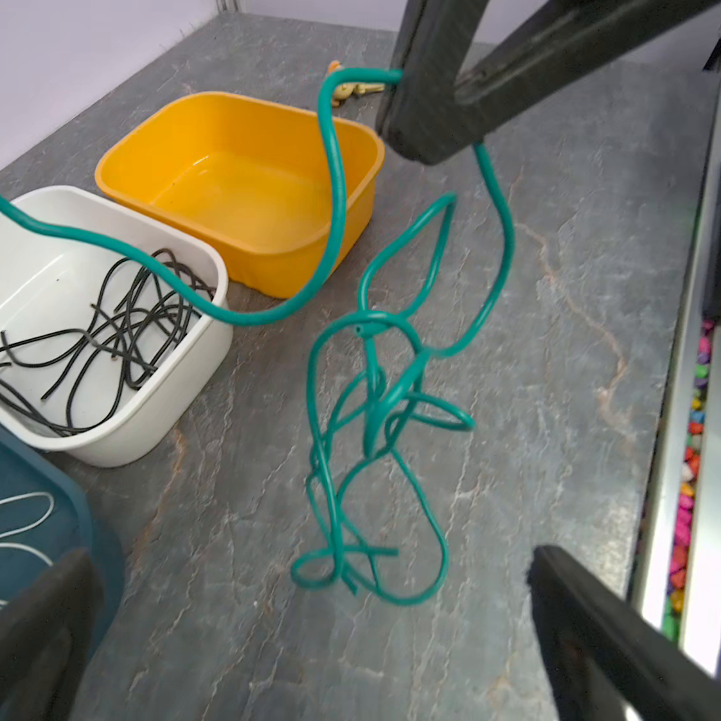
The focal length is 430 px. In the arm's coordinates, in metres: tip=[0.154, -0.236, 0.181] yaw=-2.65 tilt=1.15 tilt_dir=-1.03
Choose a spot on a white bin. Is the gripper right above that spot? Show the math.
White bin: pixel (11, 280)
Going straight down, the gripper lands at: (341, 654)
Offset right in the picture ≈ -0.281 m
Offset up in the picture ≈ 0.264 m
Picture right, in the arm's axes = (cos(yaw), sin(yaw)) = (cos(-2.65), sin(-2.65)) = (-0.882, -0.472)
Picture up, in the arm's axes = (-sin(yaw), cos(yaw)) = (0.472, -0.882)
Move = offset right · picture right + offset up · picture up = -0.281 · (-0.882, -0.472) + 0.264 · (0.472, -0.882) = (0.372, -0.100) m
New position = tip + move = (0.154, -0.236) + (0.372, -0.100) = (0.526, -0.336) m
Length of the move = √(0.372² + (-0.100)²) = 0.385 m
Lined up (within 0.02 m)? 0.385 ≥ 0.02, so no
